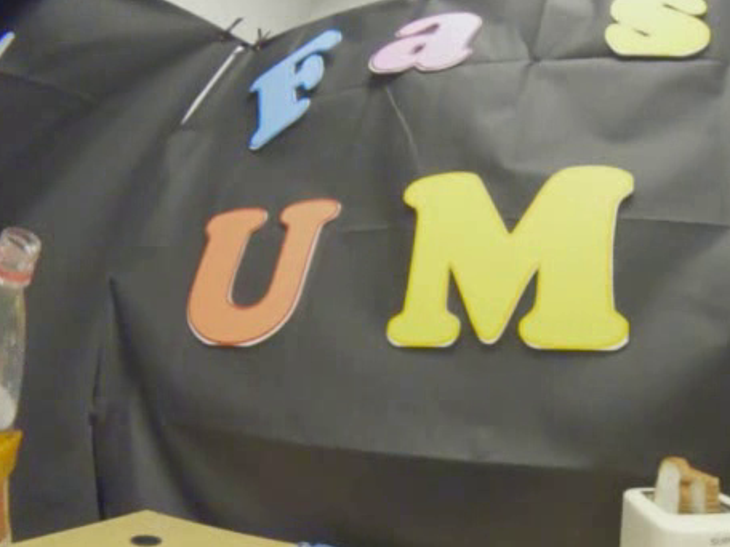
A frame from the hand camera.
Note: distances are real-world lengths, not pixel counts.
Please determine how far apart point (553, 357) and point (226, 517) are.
Roughly 28.0 in.
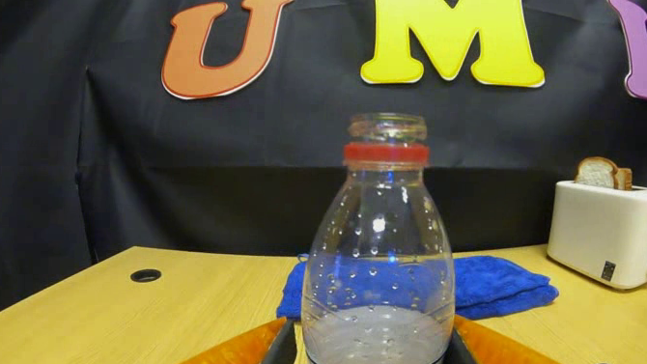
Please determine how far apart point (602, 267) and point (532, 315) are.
Roughly 6.1 in.
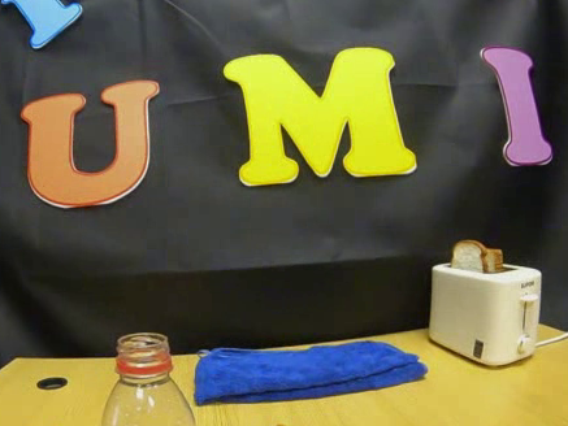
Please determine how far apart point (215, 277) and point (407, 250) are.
Roughly 14.1 in.
